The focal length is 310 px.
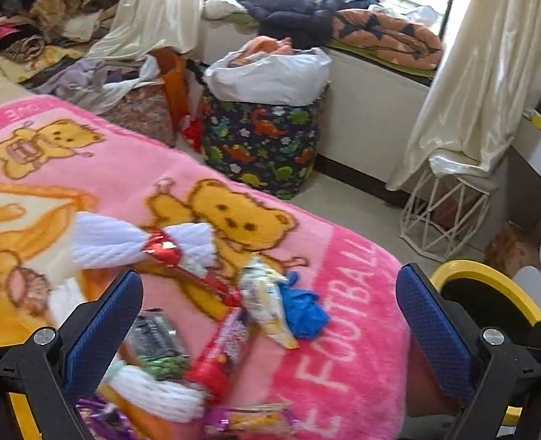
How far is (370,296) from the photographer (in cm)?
35.7

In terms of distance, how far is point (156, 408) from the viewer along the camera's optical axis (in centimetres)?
18.2

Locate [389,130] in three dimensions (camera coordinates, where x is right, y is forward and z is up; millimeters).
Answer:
(582, 1394, 426)

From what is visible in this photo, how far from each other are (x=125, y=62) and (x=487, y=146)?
1.66 metres

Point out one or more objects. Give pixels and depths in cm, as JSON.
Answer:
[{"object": "pink bear blanket", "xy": [336, 322], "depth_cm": 31.7}, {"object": "crumpled blue glove", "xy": [304, 310], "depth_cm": 28.7}]

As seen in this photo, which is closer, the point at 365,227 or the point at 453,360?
the point at 453,360

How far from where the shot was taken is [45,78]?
3.529 feet

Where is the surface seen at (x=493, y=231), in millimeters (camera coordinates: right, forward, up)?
(1179, 1344, -97)

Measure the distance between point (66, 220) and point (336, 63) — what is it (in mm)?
1386

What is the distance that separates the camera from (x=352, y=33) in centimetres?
123.9

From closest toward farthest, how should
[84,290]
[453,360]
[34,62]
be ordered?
1. [453,360]
2. [84,290]
3. [34,62]

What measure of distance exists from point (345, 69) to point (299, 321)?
1373 mm

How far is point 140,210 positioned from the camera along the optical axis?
13.82 inches

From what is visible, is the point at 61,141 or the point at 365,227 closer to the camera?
the point at 61,141

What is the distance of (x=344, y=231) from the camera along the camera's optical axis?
44.9cm

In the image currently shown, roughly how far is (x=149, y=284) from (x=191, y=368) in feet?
0.35

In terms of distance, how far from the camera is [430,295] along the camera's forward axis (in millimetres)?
91

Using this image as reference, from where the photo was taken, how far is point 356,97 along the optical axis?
1.39m
